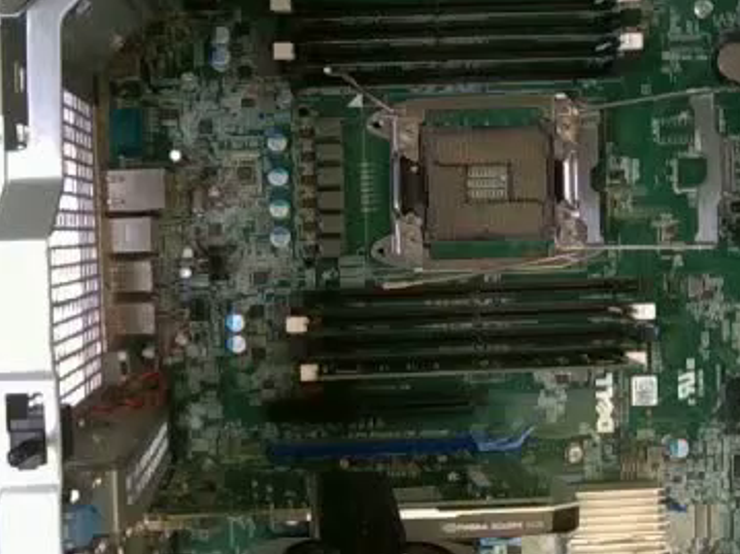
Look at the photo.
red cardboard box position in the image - Not in frame
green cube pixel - Not in this picture
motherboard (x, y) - (x=703, y=367)
